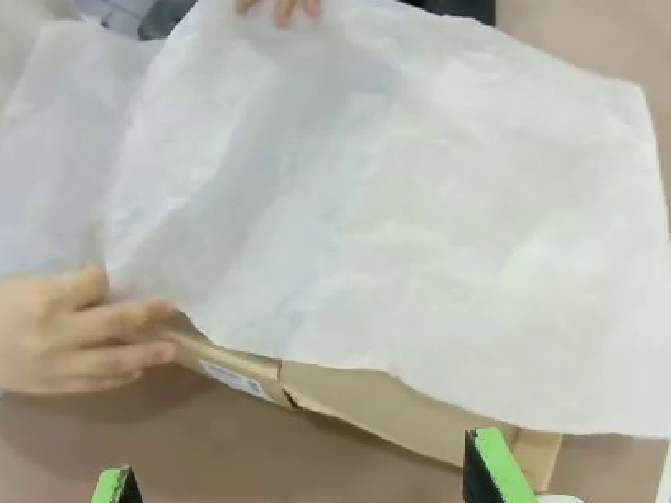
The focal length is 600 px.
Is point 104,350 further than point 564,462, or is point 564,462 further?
point 564,462

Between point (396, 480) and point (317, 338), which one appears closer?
point (317, 338)

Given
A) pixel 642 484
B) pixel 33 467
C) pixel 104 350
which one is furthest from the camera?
pixel 33 467

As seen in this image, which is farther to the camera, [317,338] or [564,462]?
[564,462]

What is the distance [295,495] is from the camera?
1.518ft

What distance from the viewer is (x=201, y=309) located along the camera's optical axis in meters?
0.404

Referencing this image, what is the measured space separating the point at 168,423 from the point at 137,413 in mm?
32

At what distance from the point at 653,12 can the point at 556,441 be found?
1.858 ft

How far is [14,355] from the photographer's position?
34.3cm

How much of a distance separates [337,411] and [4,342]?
0.732ft

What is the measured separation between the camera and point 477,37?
0.473 metres

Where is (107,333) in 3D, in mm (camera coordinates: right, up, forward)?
(-146, -53, 364)

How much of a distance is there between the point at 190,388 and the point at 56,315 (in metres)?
0.187

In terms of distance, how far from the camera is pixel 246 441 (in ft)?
1.595

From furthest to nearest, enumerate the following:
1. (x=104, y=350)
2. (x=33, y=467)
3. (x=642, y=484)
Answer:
1. (x=33, y=467)
2. (x=642, y=484)
3. (x=104, y=350)

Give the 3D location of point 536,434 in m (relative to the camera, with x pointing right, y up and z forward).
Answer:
(0.158, -0.140, 0.434)

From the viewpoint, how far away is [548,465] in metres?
0.417

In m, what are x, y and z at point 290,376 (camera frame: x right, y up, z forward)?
(-0.029, -0.082, 0.385)

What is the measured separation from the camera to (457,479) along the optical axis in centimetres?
45.7

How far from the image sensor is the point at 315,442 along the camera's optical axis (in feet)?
1.577

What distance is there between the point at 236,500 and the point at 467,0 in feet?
1.813

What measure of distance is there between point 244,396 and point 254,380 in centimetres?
9.6

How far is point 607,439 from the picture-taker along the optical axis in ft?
1.507
